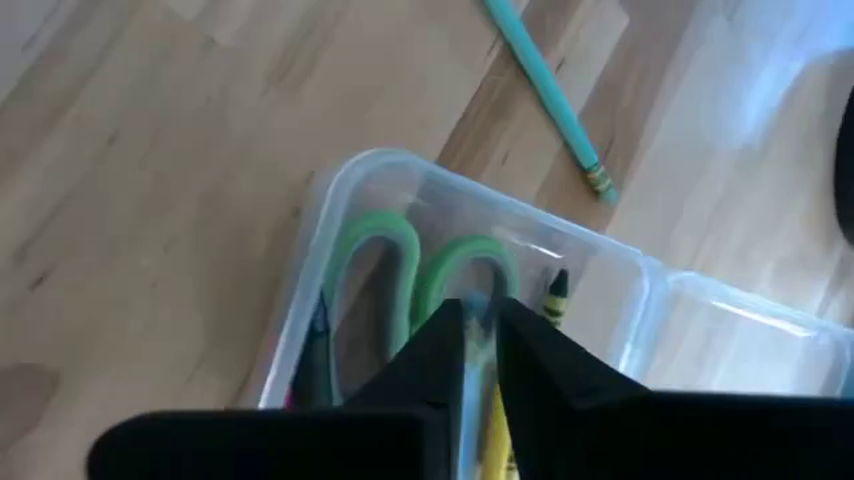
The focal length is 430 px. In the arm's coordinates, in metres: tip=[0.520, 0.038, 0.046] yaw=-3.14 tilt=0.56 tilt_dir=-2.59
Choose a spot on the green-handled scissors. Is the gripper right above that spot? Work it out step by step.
Green-handled scissors: pixel (419, 287)
Going straight down, the gripper lands at: (418, 290)
Gap right in the picture ≈ 0.001 m
Gap up in the picture ≈ 0.001 m
Picture right, in the arm's axes = (cos(yaw), sin(yaw)) = (cos(-3.14), sin(-3.14)) = (-1.000, -0.002)
Picture up, in the arm's axes = (-sin(yaw), cos(yaw)) = (0.002, -1.000)
Move = gap right × picture right + gap up × picture up = 0.001 × (-1.000, -0.002) + 0.001 × (0.002, -1.000) = (-0.001, -0.001) m
New position = tip + move = (0.520, 0.038) + (-0.001, -0.001) = (0.519, 0.037) m
Distance to move = √((-0.001)² + (-0.001)²) = 0.001 m
Lined up (within 0.02 m)? 0.001 < 0.02, so yes
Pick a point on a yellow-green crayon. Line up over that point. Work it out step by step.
Yellow-green crayon: pixel (558, 288)
Going straight down, the gripper lands at: (418, 290)
Gap right in the picture ≈ 0.061 m
Gap up in the picture ≈ -0.005 m
Picture right, in the arm's axes = (cos(yaw), sin(yaw)) = (cos(-3.14), sin(-3.14)) = (-1.000, -0.002)
Picture up, in the arm's axes = (-sin(yaw), cos(yaw)) = (0.002, -1.000)
Move = gap right × picture right + gap up × picture up = 0.061 × (-1.000, -0.002) + (-0.005) × (0.002, -1.000) = (-0.061, 0.005) m
New position = tip + move = (0.520, 0.038) + (-0.061, 0.005) = (0.459, 0.043) m
Distance to move = √((-0.061)² + 0.005²) = 0.061 m
Already lined up (within 0.02 m)? 0.061 ≥ 0.02, so no
